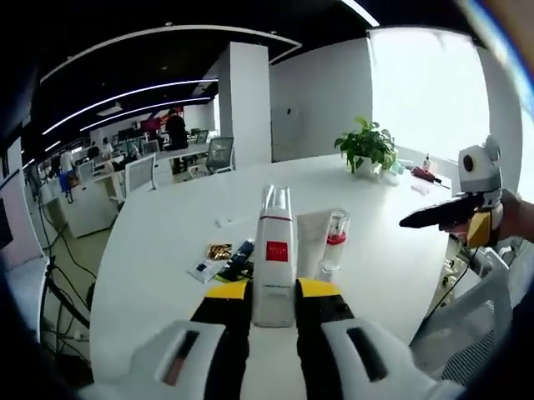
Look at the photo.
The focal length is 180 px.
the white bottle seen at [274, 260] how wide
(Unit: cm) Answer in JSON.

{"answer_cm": 2.6}

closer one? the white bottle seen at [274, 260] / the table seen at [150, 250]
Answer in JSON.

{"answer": "white bottle"}

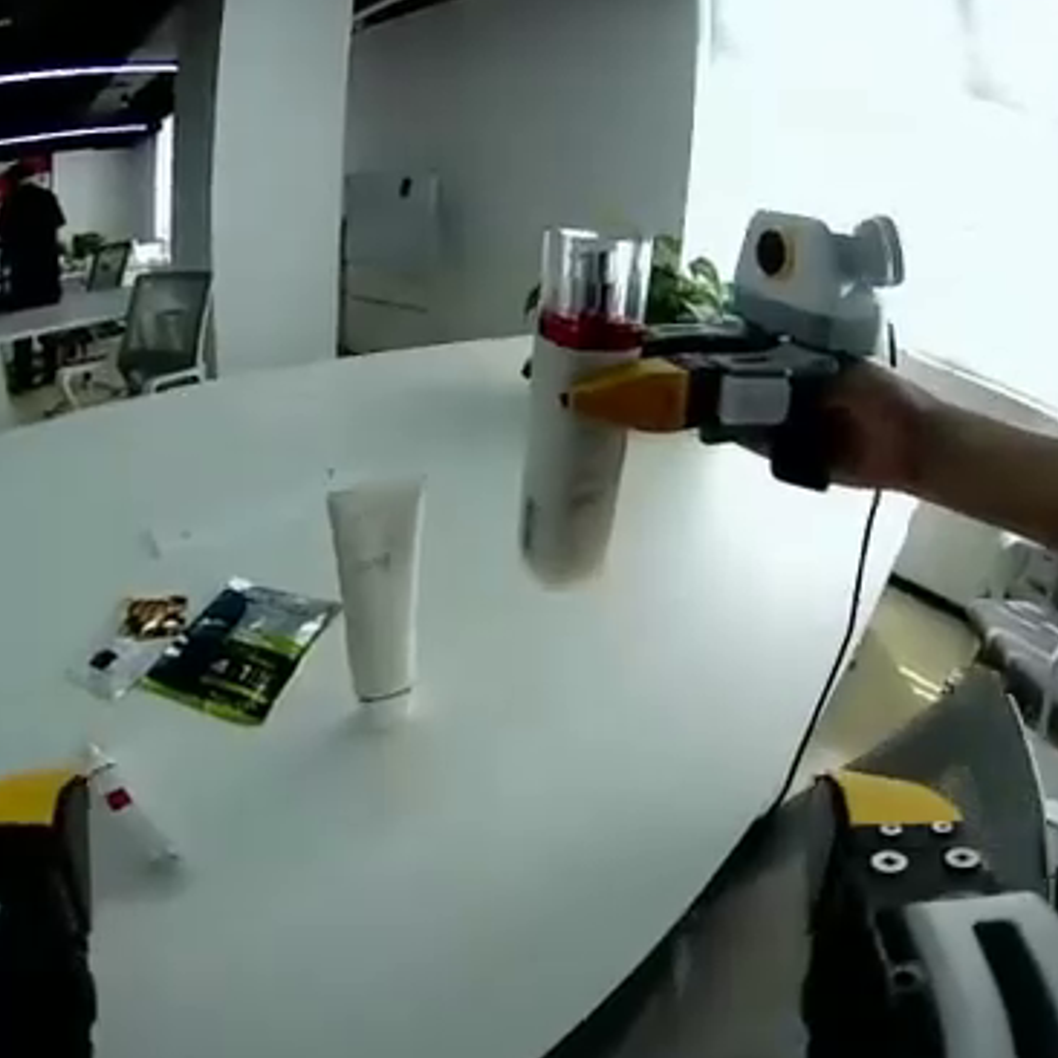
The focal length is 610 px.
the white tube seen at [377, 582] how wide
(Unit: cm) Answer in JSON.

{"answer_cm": 4.8}

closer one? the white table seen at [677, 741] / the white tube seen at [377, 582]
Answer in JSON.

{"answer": "white tube"}

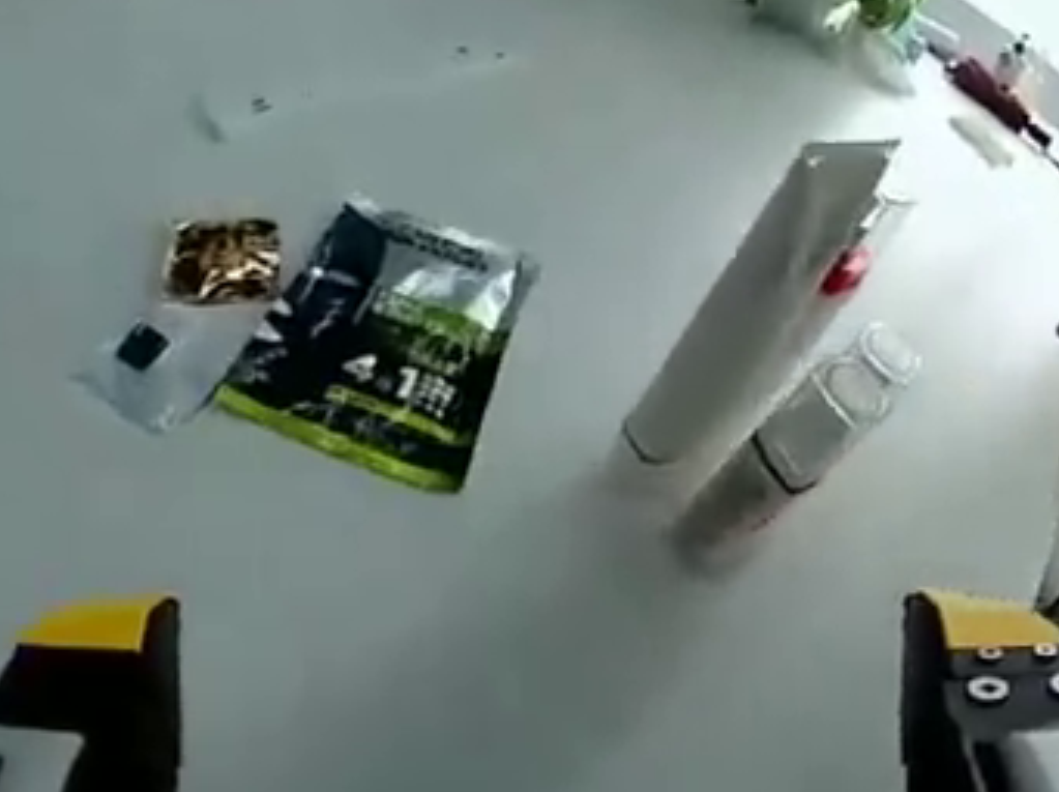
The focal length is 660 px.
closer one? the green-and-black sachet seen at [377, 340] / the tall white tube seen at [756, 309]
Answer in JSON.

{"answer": "tall white tube"}

